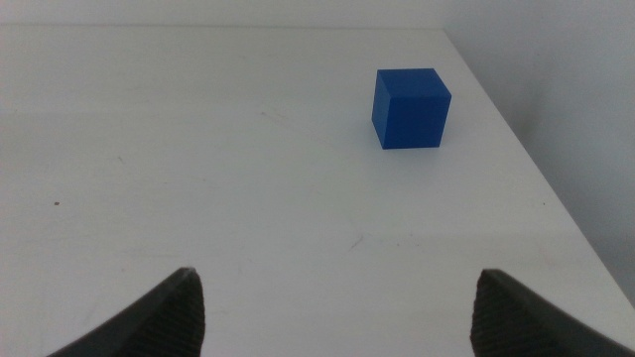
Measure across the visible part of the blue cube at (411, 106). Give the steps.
Actual span: about 6.6 cm
Edge pixels: (411, 69), (411, 147)
Span in pixels = 147 - 69 = 78 px
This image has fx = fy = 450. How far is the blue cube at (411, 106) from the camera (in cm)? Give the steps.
Depth = focal length * actual span / span in pixels = 450 * 6.6 / 78 = 38.1 cm
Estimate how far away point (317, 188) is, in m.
0.344
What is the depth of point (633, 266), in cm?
43.9
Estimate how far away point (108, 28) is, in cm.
58.6
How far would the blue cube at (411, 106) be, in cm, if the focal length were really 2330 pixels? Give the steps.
Depth = focal length * actual span / span in pixels = 2330 * 6.6 / 78 = 197.2 cm
